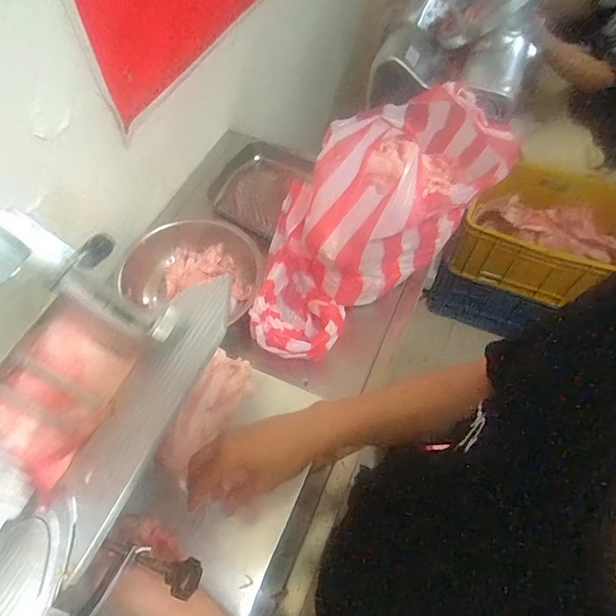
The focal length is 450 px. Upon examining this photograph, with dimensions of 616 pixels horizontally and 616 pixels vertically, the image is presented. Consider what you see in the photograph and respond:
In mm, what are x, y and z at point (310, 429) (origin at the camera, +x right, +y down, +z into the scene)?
(2, 138, 513)

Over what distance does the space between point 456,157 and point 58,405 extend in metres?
0.840

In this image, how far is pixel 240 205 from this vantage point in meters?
1.141

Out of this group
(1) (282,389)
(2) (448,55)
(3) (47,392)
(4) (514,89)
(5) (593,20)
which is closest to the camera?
(3) (47,392)

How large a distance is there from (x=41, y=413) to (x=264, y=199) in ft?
2.661

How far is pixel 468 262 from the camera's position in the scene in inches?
58.31

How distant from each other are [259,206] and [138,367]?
695 millimetres

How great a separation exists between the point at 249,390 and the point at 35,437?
0.912 feet

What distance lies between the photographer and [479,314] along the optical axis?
1704mm

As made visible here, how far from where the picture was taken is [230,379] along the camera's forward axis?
656 mm

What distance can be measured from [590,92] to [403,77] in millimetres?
537

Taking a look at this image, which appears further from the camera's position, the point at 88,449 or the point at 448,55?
the point at 448,55

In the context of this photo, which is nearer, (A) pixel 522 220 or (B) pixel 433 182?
(B) pixel 433 182

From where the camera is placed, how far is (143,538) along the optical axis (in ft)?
1.591

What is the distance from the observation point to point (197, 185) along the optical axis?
1.349m

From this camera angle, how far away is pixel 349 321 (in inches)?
42.36

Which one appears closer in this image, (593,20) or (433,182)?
(433,182)

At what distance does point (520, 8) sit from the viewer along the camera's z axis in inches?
45.85

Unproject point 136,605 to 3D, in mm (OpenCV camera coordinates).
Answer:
(-163, 283, 426)

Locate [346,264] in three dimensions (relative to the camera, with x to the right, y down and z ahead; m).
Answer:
(0.073, -0.082, 0.856)

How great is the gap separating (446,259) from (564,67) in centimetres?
60.7

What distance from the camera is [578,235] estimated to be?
1.344 metres

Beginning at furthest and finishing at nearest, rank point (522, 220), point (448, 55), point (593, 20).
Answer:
1. point (593, 20)
2. point (522, 220)
3. point (448, 55)
